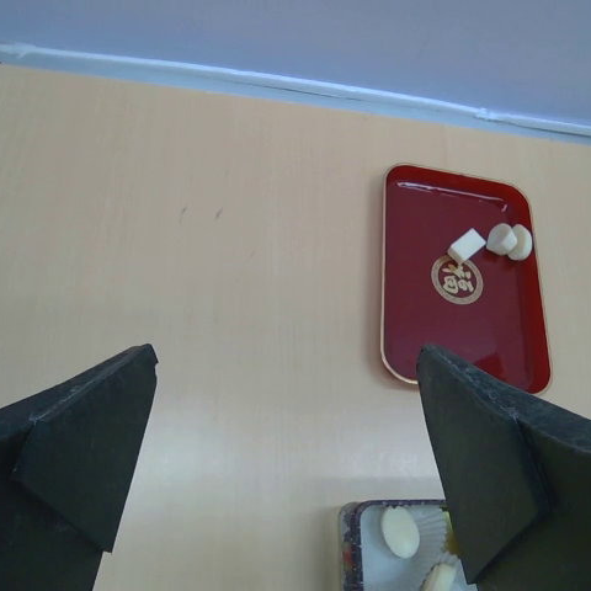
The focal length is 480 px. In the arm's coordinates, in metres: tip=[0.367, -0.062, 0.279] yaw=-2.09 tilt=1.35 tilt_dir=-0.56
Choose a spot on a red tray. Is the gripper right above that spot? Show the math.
Red tray: at (478, 308)
Going straight down, the gripper lands at: (242, 468)
Error right in the image ≈ 0.225 m
Error up in the image ≈ 0.154 m
Image right, in the arm's axes = (cos(yaw), sin(yaw)) = (cos(-2.09), sin(-2.09)) = (-0.496, -0.868)
Image up, in the arm's axes = (-sin(yaw), cos(yaw)) = (0.868, -0.496)
Move = error right * image right + error up * image up = 0.225 * (-0.496, -0.868) + 0.154 * (0.868, -0.496) = (0.022, -0.272) m
Target = tip + move = (0.367, -0.062) + (0.022, -0.272) = (0.389, -0.334) m
Length of the move = sqrt(0.022^2 + (-0.272)^2) = 0.273 m
Lined up (within 0.02 m)? 0.273 >= 0.02, so no
